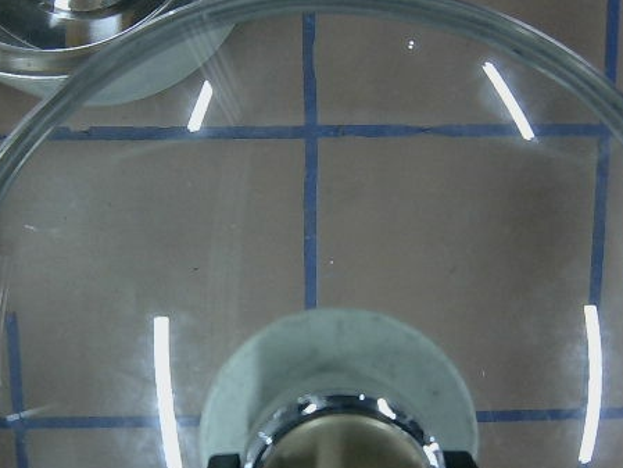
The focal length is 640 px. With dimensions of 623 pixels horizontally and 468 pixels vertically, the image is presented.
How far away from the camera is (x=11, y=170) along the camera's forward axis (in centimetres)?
18.7

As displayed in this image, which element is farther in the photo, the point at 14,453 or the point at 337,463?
the point at 14,453

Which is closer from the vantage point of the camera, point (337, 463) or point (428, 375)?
point (337, 463)

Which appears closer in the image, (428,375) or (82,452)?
(428,375)

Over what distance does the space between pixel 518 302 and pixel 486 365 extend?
60mm

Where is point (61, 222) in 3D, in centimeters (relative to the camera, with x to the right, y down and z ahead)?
(-20.0, -0.9, 50.8)

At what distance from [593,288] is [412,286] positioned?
149mm

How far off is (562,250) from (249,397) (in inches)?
17.05

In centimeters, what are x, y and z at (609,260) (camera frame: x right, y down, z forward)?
(24.5, 2.2, 53.1)

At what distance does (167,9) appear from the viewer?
368mm

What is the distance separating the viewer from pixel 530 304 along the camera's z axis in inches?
20.97

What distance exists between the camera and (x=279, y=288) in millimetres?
522

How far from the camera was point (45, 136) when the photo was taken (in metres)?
0.189

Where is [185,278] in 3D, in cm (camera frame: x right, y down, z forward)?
(-10.3, 3.6, 51.8)

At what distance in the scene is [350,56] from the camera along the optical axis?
1.652 ft

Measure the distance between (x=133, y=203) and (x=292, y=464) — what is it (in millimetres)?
406

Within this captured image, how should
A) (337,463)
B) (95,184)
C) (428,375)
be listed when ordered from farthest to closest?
(95,184)
(428,375)
(337,463)

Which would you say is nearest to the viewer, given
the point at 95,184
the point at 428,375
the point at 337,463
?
the point at 337,463

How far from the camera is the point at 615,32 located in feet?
1.673

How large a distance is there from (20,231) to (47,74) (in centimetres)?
18.8

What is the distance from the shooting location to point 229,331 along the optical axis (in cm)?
52.4

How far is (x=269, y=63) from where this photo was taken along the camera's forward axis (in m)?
0.501

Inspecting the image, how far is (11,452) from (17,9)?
0.352 meters
